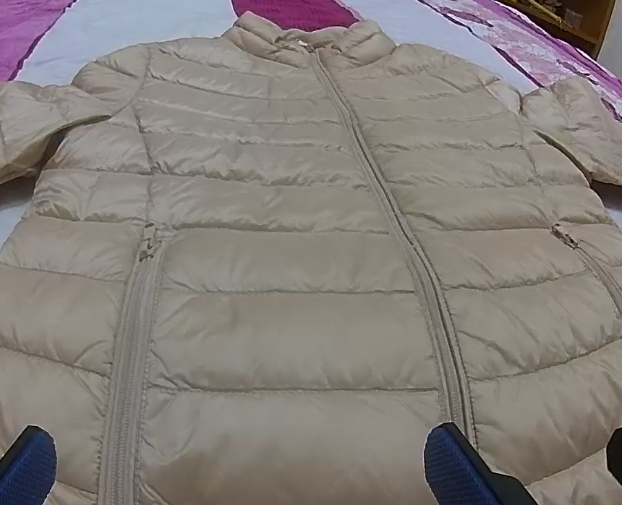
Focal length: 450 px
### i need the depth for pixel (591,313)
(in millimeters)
205

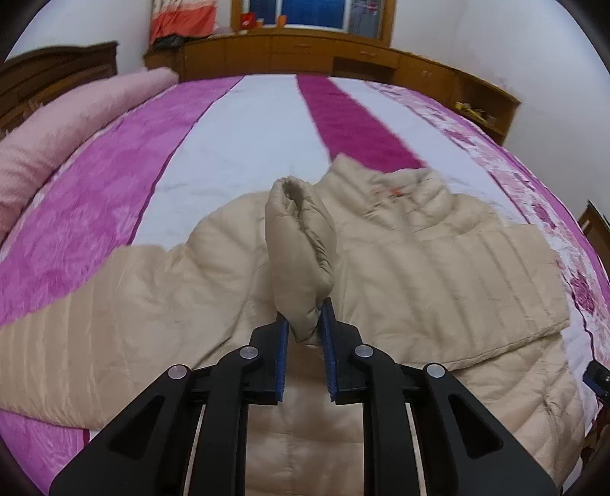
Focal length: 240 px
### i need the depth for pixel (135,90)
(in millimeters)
649

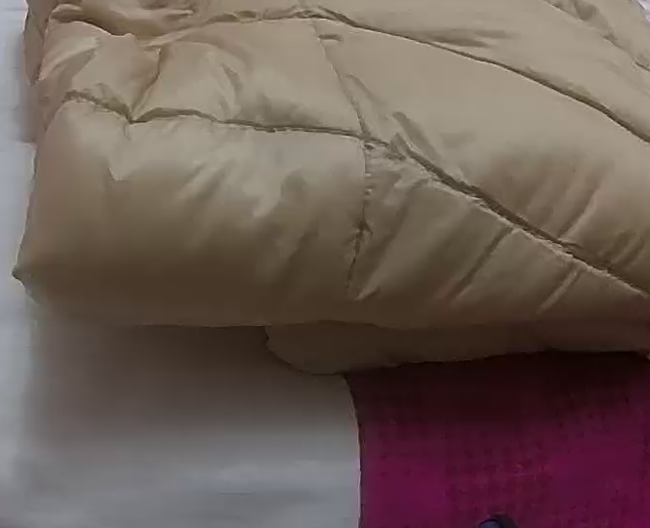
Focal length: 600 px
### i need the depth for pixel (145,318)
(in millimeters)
121

